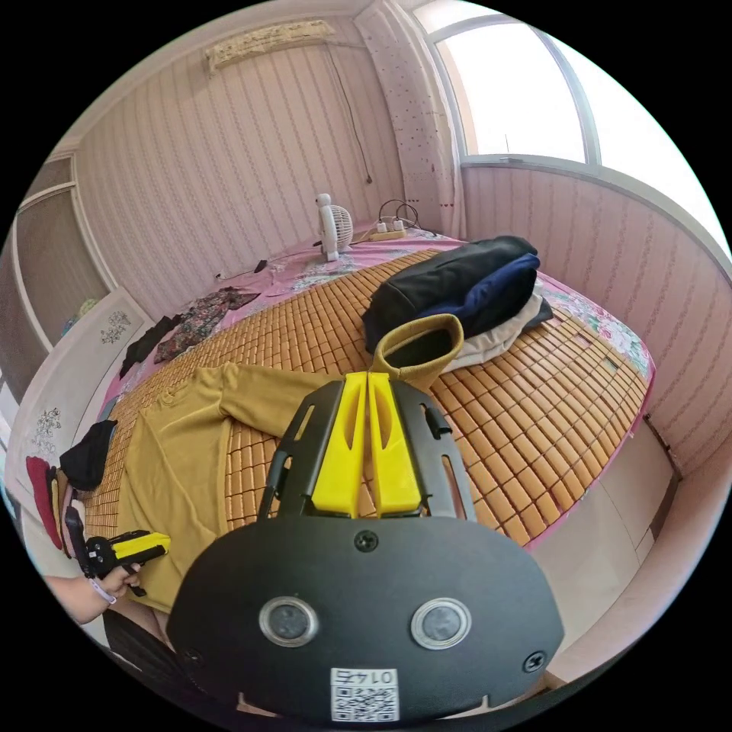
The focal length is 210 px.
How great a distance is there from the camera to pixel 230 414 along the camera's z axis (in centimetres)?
38.1

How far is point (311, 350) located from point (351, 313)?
15.0cm

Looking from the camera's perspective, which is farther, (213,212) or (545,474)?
(213,212)

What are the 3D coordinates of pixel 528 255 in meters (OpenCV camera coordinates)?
(0.275, -0.202, 0.269)

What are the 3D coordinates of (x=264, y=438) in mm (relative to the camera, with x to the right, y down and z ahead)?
(-176, 112, 334)

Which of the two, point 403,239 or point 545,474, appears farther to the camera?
point 403,239

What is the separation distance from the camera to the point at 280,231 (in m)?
1.425

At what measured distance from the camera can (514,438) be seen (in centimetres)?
24.0

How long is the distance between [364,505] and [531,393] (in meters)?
0.295

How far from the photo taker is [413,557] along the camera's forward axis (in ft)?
0.130

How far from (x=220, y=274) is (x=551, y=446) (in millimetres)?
2143

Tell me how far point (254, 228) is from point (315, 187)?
0.581 meters

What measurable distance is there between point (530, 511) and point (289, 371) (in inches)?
18.41

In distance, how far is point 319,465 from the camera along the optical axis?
6.9 cm

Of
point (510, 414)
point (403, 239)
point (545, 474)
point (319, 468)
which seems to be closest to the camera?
point (319, 468)

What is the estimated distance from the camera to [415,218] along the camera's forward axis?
1551mm

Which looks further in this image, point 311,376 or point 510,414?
point 311,376

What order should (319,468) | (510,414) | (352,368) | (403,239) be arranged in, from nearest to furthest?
(319,468), (510,414), (352,368), (403,239)

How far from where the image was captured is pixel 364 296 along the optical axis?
0.582m

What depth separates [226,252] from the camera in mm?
1353

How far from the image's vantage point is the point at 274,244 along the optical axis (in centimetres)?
147.5

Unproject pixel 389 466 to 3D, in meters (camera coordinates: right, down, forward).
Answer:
(0.007, 0.032, 0.069)

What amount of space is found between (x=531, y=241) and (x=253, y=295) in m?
1.517
